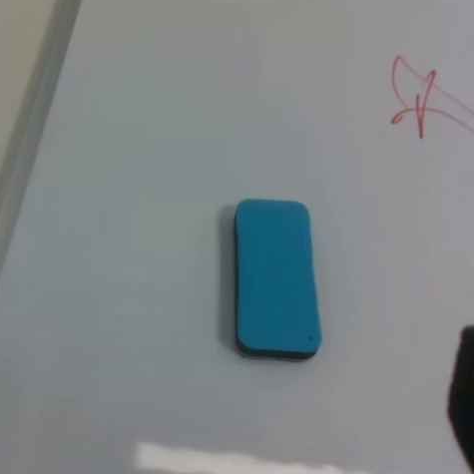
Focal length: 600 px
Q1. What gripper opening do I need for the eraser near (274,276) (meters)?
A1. 0.048 m

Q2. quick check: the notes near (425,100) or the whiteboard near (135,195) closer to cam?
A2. The whiteboard

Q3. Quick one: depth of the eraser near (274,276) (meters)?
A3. 0.368 m

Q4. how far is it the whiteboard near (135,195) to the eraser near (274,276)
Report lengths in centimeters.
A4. 11.1 cm

